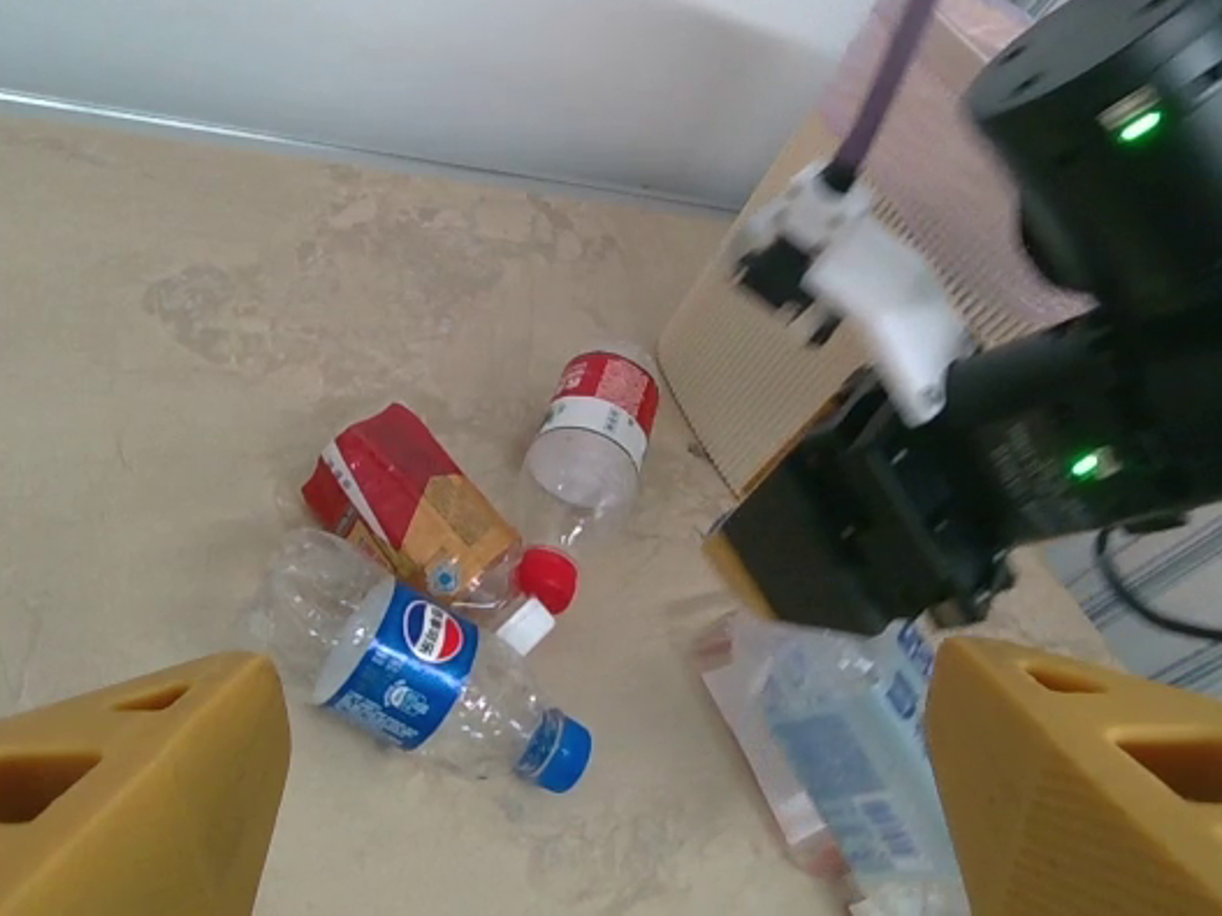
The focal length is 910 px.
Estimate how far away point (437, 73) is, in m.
0.75
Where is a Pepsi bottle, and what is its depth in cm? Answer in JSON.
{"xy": [360, 648], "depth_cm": 34.0}
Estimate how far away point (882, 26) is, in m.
0.50
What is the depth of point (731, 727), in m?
0.47
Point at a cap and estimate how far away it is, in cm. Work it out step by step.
Location: (557, 754)
Edge pixels: (540, 786), (576, 721)
Apparent size = sqrt((576 - 540)**2 + (786 - 721)**2) = 74 px
Actual size ~ 3.0 cm
Distance from the camera = focal length * actual size / apparent size = 910 * 3.0 / 74 = 36.9 cm
